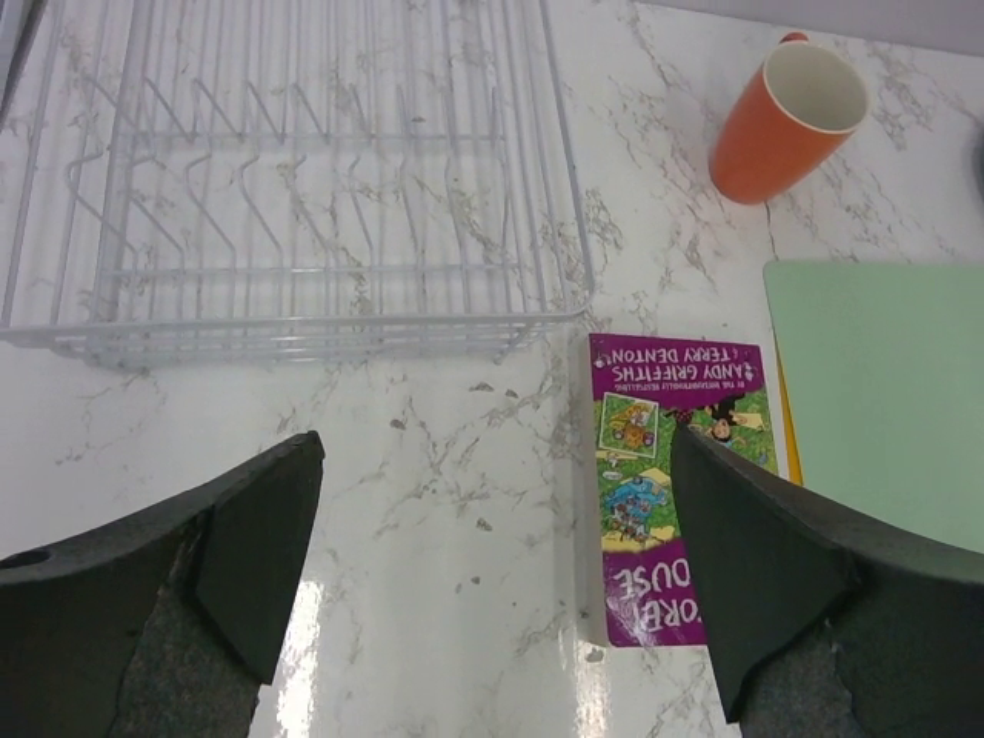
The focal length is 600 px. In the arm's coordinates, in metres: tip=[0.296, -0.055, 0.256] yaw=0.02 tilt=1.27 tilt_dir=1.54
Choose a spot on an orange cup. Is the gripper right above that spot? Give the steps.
Orange cup: at (774, 146)
Spot straight below the gripper: (434, 549)
Offset right in the image ~ 0.226 m
Offset up in the image ~ 0.271 m
Image right, in the arm's axes = (cos(yaw), sin(yaw)) = (cos(0.02), sin(0.02)) = (1.000, 0.020)
Image up, in the arm's axes = (-sin(yaw), cos(yaw)) = (-0.020, 1.000)
Move = offset right * image right + offset up * image up = 0.226 * (1.000, 0.020) + 0.271 * (-0.020, 1.000) = (0.221, 0.276) m
Goal = tip + move = (0.296, -0.055) + (0.221, 0.276) = (0.517, 0.221) m
Distance to move = sqrt(0.221**2 + 0.276**2) = 0.354 m
Lined up (within 0.02 m)? 0.354 >= 0.02, so no
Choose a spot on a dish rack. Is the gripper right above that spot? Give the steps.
Dish rack: at (265, 177)
Spot straight below the gripper: (434, 549)
Offset right in the image ~ -0.135 m
Offset up in the image ~ 0.260 m
Image right, in the arm's axes = (cos(yaw), sin(yaw)) = (cos(0.02), sin(0.02)) = (1.000, 0.020)
Image up, in the arm's axes = (-sin(yaw), cos(yaw)) = (-0.020, 1.000)
Move = offset right * image right + offset up * image up = -0.135 * (1.000, 0.020) + 0.260 * (-0.020, 1.000) = (-0.140, 0.257) m
Goal = tip + move = (0.296, -0.055) + (-0.140, 0.257) = (0.156, 0.202) m
Distance to move = sqrt((-0.140)**2 + 0.257**2) = 0.293 m
Lined up (within 0.02 m)? 0.293 >= 0.02, so no
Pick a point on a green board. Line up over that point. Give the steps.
Green board: at (880, 342)
Spot straight below the gripper: (434, 549)
Offset right in the image ~ 0.340 m
Offset up in the image ~ 0.157 m
Image right, in the arm's axes = (cos(yaw), sin(yaw)) = (cos(0.02), sin(0.02)) = (1.000, 0.020)
Image up, in the arm's axes = (-sin(yaw), cos(yaw)) = (-0.020, 1.000)
Move = offset right * image right + offset up * image up = 0.340 * (1.000, 0.020) + 0.157 * (-0.020, 1.000) = (0.337, 0.164) m
Goal = tip + move = (0.296, -0.055) + (0.337, 0.164) = (0.633, 0.109) m
Distance to move = sqrt(0.337**2 + 0.164**2) = 0.375 m
Lined up before the move (within 0.02 m)? 0.375 >= 0.02, so no
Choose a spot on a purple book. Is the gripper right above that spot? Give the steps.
Purple book: at (654, 385)
Spot straight below the gripper: (434, 549)
Offset right in the image ~ 0.141 m
Offset up in the image ~ 0.105 m
Image right, in the arm's axes = (cos(yaw), sin(yaw)) = (cos(0.02), sin(0.02)) = (1.000, 0.020)
Image up, in the arm's axes = (-sin(yaw), cos(yaw)) = (-0.020, 1.000)
Move = offset right * image right + offset up * image up = 0.141 * (1.000, 0.020) + 0.105 * (-0.020, 1.000) = (0.139, 0.108) m
Goal = tip + move = (0.296, -0.055) + (0.139, 0.108) = (0.435, 0.053) m
Distance to move = sqrt(0.139**2 + 0.108**2) = 0.176 m
Lined up (within 0.02 m)? 0.176 >= 0.02, so no
